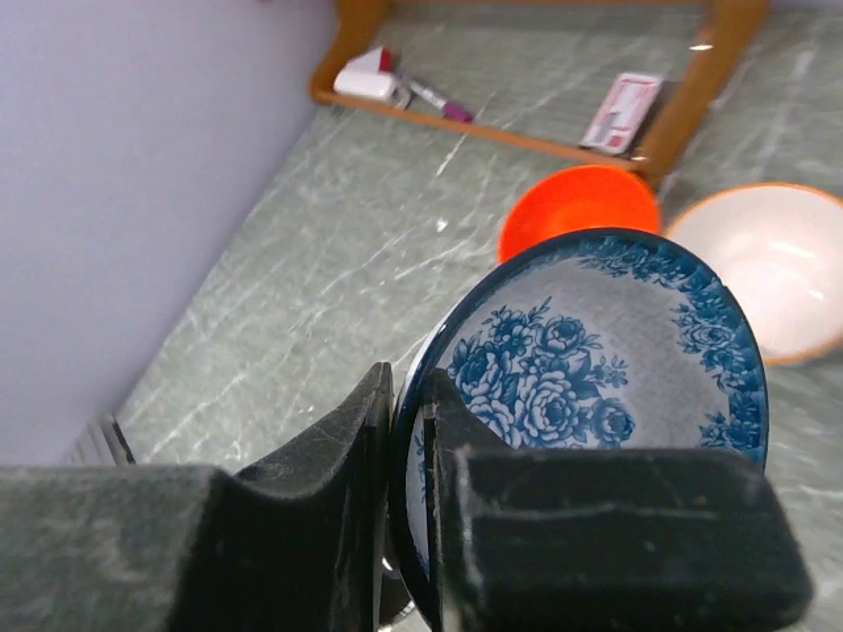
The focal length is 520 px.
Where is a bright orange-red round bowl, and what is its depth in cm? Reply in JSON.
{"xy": [589, 196], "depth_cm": 38.2}
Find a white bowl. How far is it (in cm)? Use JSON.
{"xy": [768, 236], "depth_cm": 31.3}
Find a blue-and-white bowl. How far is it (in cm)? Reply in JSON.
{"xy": [603, 339], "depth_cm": 16.3}
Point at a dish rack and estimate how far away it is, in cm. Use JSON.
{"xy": [730, 25], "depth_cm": 37.1}
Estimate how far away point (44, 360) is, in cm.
65.0
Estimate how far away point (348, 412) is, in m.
0.103
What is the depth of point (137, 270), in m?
0.676
